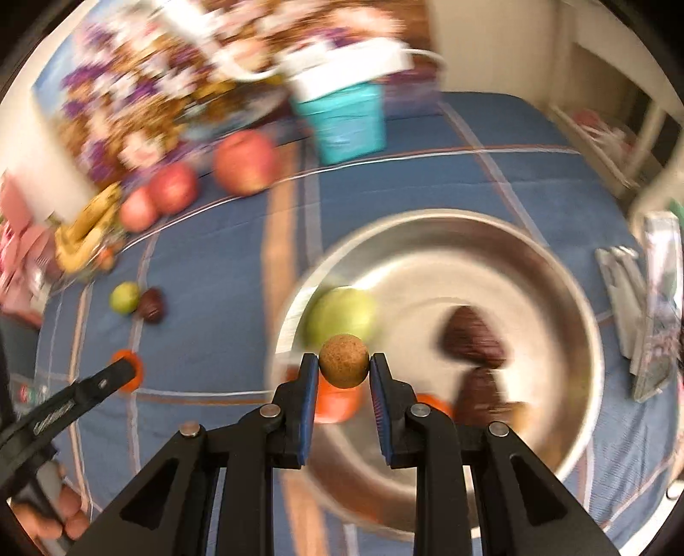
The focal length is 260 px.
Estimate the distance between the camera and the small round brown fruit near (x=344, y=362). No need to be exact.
That's 11cm.
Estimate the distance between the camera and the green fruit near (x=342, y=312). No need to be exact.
That's 16cm.
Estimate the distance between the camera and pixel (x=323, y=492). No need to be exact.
That's 12cm.
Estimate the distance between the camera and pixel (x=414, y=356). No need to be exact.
That's 17cm.
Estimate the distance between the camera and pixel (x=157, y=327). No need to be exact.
That's 23cm.
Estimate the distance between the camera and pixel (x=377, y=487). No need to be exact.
That's 14cm.
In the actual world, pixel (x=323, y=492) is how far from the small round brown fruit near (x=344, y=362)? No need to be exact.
Somewhere around 9cm.
